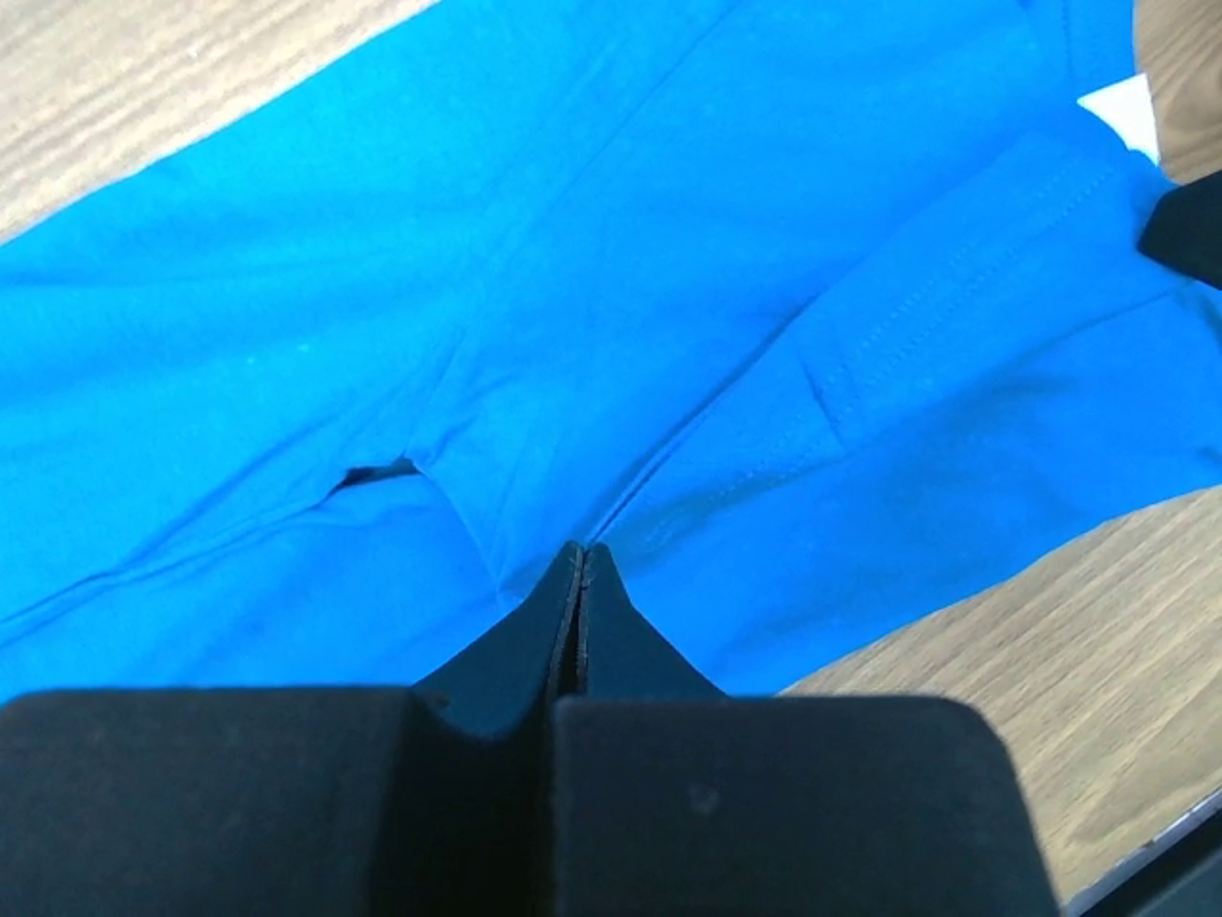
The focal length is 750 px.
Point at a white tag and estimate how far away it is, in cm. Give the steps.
Location: (1121, 104)
Endpoints: (1118, 131), (1150, 94)
Size in pixels = √((1150 − 1118)² + (131 − 94)²) = 49 px
Real size ≈ 1.4 cm
Depth = focal length × real size ÷ size in pixels = 750 × 1.4 ÷ 49 = 21.4 cm
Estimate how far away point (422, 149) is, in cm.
18.8
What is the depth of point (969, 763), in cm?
3.1
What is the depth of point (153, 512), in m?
0.185
